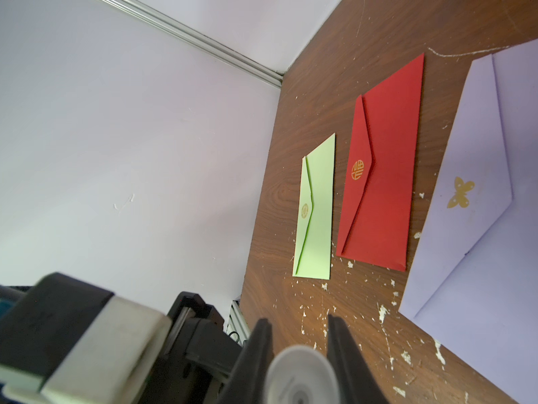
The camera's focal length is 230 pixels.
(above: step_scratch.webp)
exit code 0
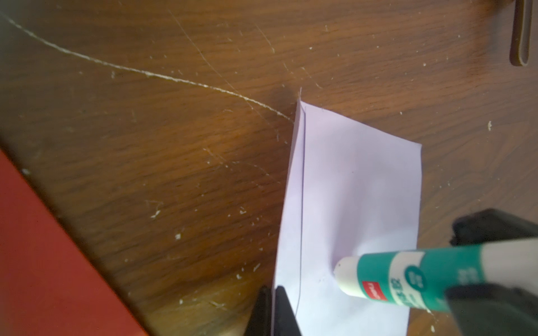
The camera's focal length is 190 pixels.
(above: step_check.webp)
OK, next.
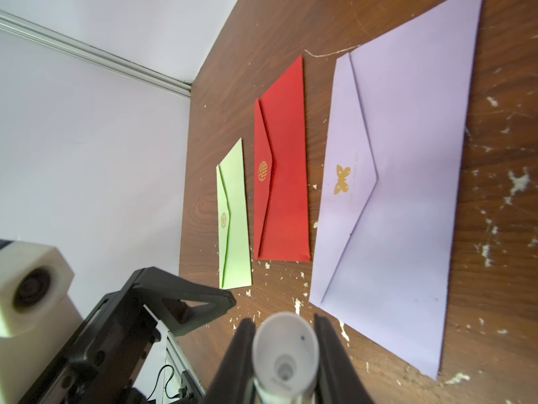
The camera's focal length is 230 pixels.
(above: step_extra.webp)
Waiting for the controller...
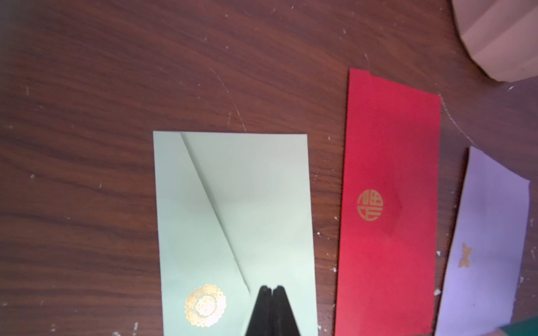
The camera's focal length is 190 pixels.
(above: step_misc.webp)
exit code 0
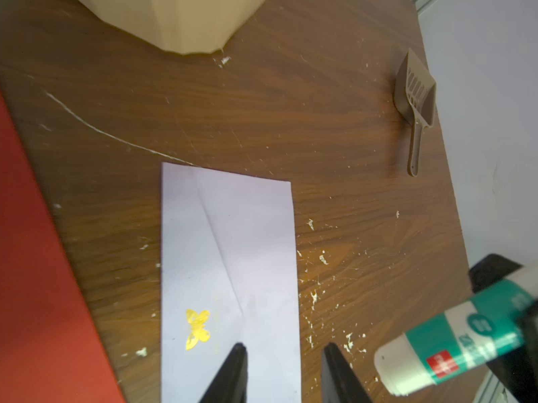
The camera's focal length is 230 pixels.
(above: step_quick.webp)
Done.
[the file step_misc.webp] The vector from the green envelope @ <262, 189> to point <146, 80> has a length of 0.103 meters.
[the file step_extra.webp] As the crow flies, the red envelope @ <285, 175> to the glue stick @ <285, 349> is 0.250 meters.
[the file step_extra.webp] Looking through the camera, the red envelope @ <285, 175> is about 0.308 meters away.
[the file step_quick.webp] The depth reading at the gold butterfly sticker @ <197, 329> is 0.156 meters.
